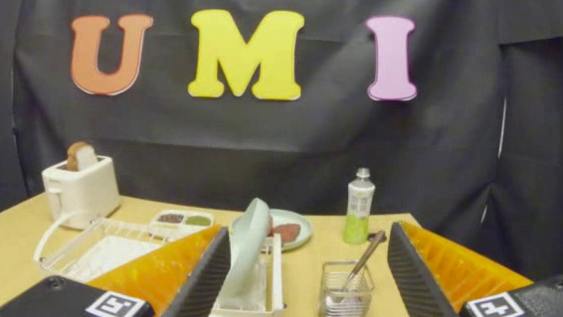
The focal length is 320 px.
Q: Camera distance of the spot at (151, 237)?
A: About 27 in.
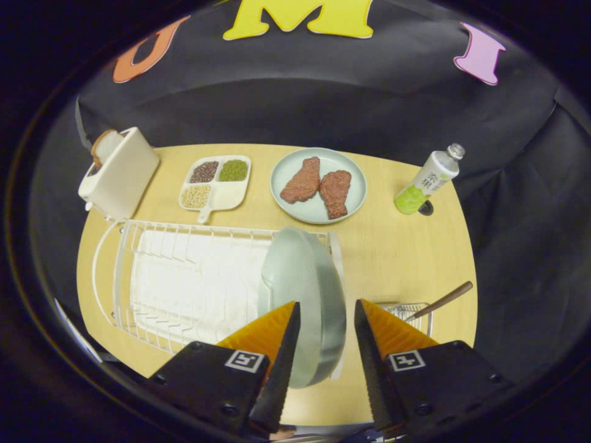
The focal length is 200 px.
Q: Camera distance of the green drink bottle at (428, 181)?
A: About 12 in.
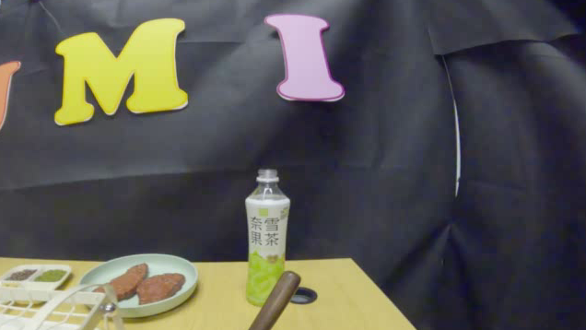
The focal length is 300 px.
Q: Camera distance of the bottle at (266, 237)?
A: About 15 in.
